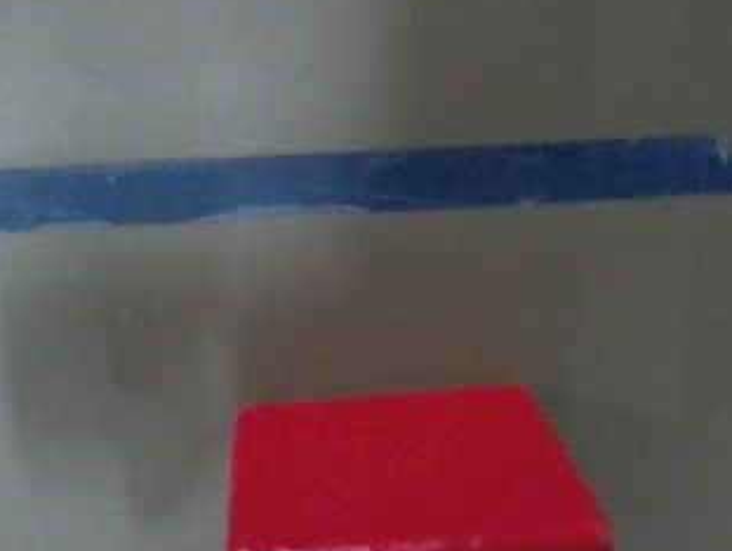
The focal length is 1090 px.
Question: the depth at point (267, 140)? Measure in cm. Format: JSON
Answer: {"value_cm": 17.1}

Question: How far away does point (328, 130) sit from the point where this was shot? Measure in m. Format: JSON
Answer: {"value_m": 0.171}

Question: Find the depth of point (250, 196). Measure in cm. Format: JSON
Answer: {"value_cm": 17.3}

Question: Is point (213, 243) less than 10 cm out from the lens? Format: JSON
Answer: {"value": false}

